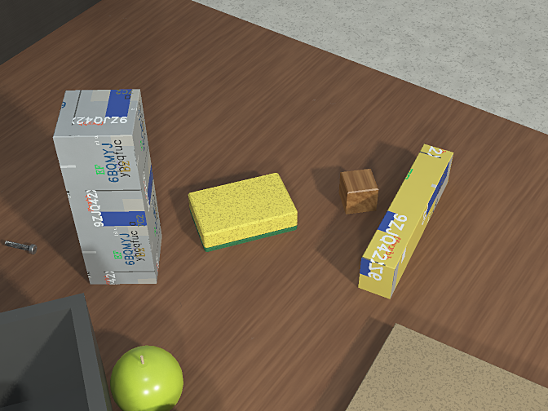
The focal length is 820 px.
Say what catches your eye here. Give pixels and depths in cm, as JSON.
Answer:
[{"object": "sponge", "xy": [242, 212], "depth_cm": 89.9}, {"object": "box", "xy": [110, 184], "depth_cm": 76.2}, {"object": "block", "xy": [358, 191], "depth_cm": 91.4}, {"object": "bolt", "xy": [21, 246], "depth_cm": 89.3}]

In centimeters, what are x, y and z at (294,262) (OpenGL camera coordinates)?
(2.2, -6.1, -88.6)

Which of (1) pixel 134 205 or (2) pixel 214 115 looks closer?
(1) pixel 134 205

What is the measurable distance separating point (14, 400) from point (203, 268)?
237 millimetres

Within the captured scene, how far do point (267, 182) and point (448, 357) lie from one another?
289mm

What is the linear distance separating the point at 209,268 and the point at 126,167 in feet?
0.59

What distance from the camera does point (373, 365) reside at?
76.3 cm

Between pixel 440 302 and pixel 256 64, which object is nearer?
pixel 440 302

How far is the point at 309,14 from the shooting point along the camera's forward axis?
2865 mm

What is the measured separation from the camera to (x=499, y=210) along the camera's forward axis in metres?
0.94

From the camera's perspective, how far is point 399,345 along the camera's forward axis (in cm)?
77.9

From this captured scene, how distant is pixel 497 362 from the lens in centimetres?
79.6

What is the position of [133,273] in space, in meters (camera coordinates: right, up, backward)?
(-0.147, -0.071, -0.853)

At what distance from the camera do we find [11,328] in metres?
0.69

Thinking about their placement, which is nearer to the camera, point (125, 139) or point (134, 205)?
point (125, 139)

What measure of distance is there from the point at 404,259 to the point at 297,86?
35.0 cm

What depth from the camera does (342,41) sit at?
2.75m

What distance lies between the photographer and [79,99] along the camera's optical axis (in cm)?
75.7
